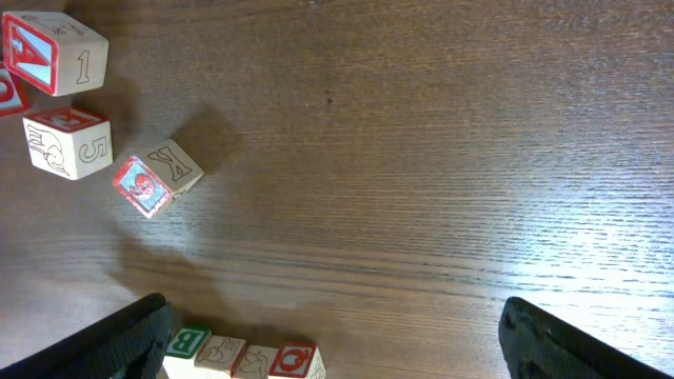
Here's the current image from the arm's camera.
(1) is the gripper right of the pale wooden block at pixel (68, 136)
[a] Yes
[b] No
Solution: [a] Yes
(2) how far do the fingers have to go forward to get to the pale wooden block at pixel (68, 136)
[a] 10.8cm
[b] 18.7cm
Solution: [a] 10.8cm
